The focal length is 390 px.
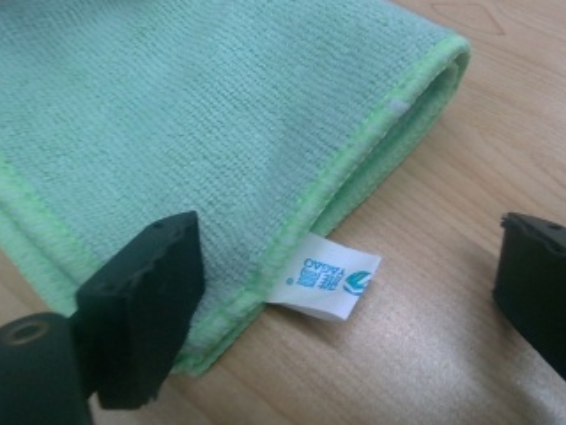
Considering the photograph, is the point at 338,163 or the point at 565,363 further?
the point at 338,163

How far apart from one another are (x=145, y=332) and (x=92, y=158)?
6.2 centimetres

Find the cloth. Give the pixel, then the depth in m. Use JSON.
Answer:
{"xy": [161, 114], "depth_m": 0.109}

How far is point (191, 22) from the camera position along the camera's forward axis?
11.8cm

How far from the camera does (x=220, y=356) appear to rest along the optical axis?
97 millimetres

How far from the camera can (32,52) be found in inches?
5.00

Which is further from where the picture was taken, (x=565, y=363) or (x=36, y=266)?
(x=36, y=266)

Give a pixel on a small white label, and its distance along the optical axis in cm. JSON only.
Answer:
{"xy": [322, 277], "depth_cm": 8.8}

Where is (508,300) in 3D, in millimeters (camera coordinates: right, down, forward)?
(53, 21, 86)

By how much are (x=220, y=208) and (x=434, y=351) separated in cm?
6.4

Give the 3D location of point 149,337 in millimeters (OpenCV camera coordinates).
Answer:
(-22, 21, 67)

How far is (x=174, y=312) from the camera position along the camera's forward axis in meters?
0.076

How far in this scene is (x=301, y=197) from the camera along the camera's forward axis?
3.48 inches

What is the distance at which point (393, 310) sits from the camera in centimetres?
9.8

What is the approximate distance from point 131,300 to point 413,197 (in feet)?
0.270

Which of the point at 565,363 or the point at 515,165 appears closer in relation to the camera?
the point at 565,363

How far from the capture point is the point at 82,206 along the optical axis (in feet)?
0.341

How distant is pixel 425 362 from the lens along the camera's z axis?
0.092 meters

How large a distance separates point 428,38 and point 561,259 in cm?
5.8
